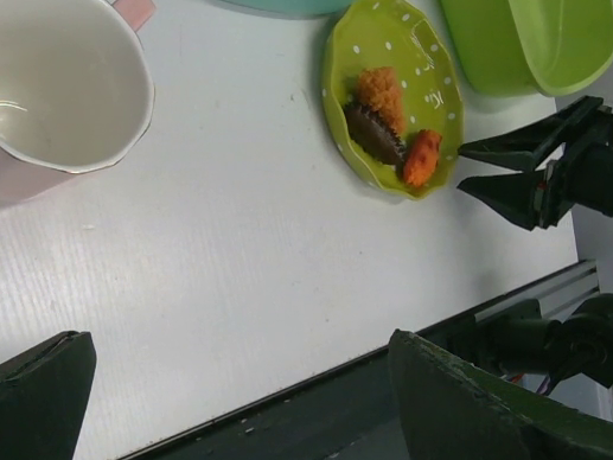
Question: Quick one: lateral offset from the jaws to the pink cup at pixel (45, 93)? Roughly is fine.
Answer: left 0.11 metres

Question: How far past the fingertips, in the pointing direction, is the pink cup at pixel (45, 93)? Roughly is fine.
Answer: 0.18 metres

